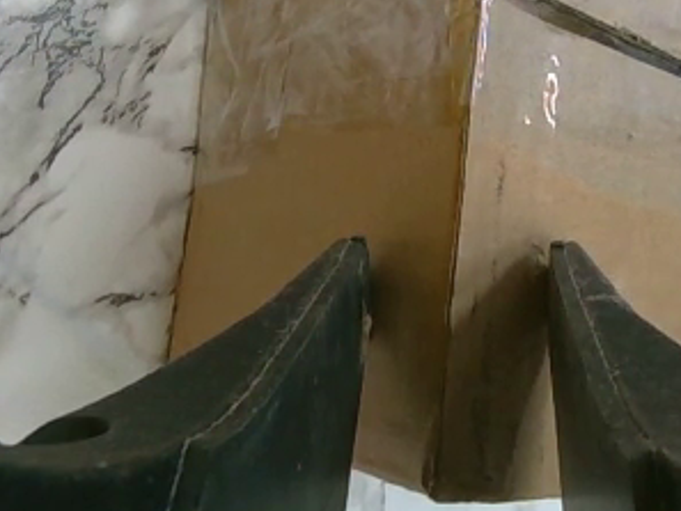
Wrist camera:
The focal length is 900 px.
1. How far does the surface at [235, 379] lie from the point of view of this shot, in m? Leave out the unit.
0.093
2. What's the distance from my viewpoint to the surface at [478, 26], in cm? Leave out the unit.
13.9
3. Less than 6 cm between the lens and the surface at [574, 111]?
no
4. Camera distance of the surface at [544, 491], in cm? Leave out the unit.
14.8
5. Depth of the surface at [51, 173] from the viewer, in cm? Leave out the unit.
20.8
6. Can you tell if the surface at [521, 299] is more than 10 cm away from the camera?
yes
